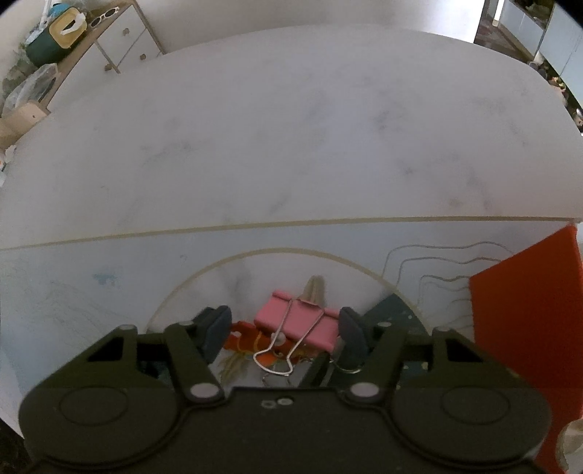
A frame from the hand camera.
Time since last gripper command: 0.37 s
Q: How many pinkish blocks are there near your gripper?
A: There is one pinkish block near my gripper.
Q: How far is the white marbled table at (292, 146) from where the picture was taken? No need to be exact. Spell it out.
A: twenty-two centimetres
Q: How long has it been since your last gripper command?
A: It has been 0.37 s since my last gripper command.
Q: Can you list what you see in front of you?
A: I see a pale table, a pinkish block with a looped cord, a small orange item, a dark flat item, a red-orange object at the right, and my black gripper.
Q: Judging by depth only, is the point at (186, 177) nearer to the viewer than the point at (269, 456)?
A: nope
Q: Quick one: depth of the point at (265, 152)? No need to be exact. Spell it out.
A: twenty-two centimetres
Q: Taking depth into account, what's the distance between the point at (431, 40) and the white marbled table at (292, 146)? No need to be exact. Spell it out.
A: thirty centimetres
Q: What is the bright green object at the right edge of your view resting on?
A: The object at the right edge is red-orange rather than green, and it rests on the pale table.
